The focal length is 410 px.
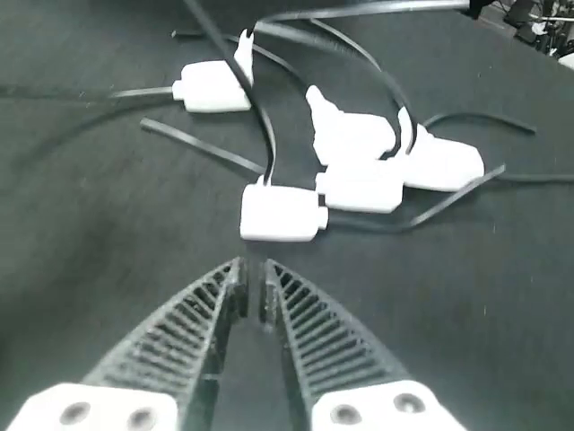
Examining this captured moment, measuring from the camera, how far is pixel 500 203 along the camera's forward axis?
0.29 meters

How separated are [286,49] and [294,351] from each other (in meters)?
0.27

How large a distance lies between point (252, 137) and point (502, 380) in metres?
0.23

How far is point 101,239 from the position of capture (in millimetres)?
262

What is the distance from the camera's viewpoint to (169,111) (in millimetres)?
293

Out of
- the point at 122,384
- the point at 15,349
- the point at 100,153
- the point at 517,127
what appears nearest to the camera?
the point at 122,384

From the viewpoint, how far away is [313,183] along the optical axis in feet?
0.93

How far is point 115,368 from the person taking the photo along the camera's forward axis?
0.274 ft

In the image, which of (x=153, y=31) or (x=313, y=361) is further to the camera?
(x=153, y=31)

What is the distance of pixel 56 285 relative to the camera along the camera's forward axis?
0.25 m

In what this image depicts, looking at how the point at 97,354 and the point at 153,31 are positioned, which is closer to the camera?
the point at 97,354

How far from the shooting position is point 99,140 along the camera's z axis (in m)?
0.28

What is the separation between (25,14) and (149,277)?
9.07 inches

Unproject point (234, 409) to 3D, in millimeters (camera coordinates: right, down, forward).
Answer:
(-27, 116, 237)

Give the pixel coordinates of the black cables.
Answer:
[220, 148]

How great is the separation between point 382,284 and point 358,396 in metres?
0.20

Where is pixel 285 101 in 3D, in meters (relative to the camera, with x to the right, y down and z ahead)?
(0.003, -0.080, 0.301)

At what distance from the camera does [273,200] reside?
26.1 cm
